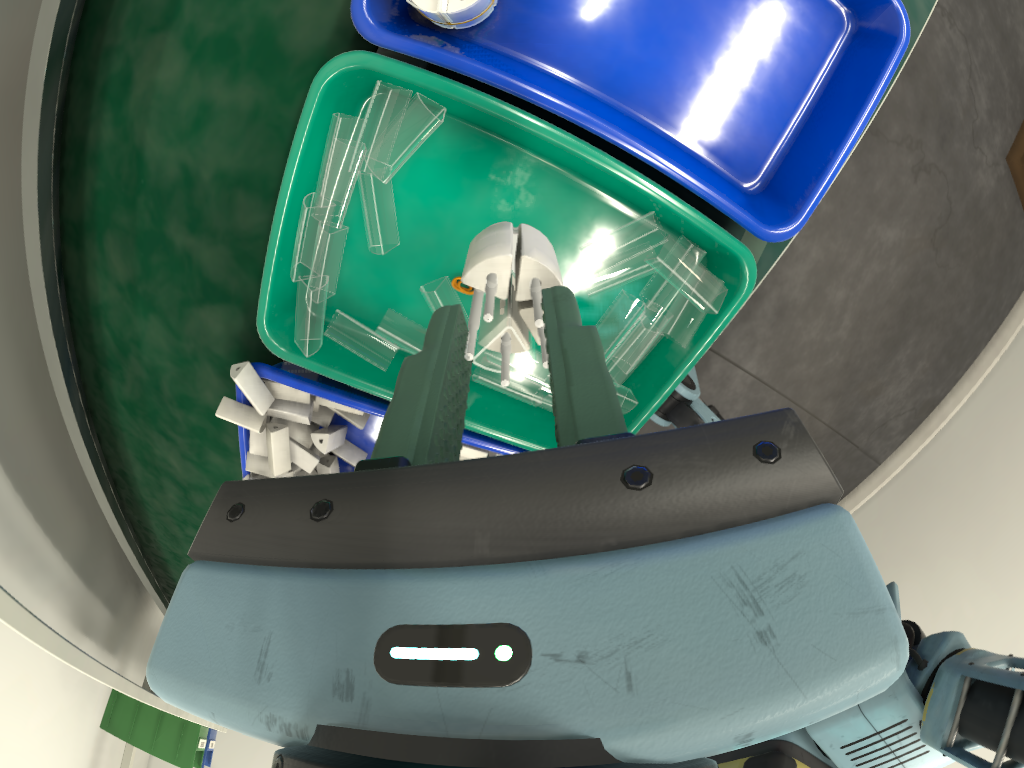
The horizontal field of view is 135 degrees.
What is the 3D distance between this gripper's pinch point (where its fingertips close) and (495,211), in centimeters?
14.1

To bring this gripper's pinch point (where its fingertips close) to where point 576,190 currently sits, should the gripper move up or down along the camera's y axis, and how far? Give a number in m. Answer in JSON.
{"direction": "up", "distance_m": 0.099}

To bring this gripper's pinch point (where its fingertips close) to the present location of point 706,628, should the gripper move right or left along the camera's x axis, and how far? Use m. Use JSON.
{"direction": "right", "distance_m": 0.023}

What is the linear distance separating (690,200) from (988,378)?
224.5 centimetres

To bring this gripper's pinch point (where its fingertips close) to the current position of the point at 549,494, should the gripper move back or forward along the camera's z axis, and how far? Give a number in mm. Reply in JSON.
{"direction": "back", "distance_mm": 91}

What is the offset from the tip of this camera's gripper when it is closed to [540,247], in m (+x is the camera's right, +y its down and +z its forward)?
(0.013, -0.031, 0.013)

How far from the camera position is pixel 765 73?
19.3 cm

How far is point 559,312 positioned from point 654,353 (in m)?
0.21

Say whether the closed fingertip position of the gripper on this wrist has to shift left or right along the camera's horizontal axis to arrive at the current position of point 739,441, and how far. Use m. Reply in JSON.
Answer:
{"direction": "right", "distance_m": 0.037}

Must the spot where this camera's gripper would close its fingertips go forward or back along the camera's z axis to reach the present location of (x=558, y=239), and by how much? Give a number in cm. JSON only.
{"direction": "forward", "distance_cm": 12.2}

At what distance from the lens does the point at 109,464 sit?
458 millimetres

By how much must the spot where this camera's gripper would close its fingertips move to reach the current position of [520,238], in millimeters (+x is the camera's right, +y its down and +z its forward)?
(5, -35, 15)

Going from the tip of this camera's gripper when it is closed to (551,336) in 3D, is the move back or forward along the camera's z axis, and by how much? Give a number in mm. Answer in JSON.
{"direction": "back", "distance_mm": 33}

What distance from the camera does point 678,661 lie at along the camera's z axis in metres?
0.04

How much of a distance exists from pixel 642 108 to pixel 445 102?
11.7cm

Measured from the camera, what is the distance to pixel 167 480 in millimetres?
466

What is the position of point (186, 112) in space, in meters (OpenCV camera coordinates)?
(-0.237, -0.197, 0.208)

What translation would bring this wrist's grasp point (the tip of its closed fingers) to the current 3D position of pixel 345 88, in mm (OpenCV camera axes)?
(-91, -142, 39)

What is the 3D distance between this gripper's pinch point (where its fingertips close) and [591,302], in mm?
165

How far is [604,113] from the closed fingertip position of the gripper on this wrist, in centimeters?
14.5
